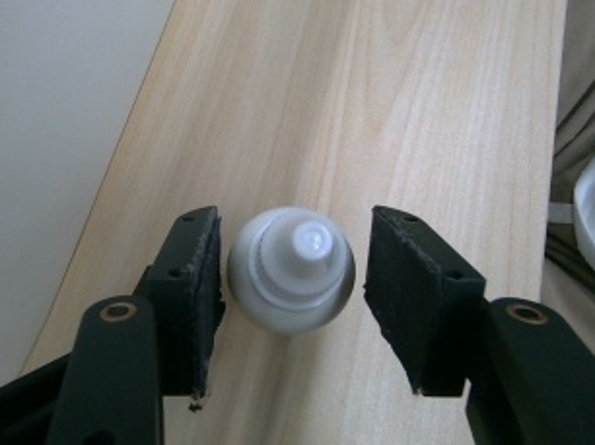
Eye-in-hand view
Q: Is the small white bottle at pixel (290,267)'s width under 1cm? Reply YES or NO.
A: NO
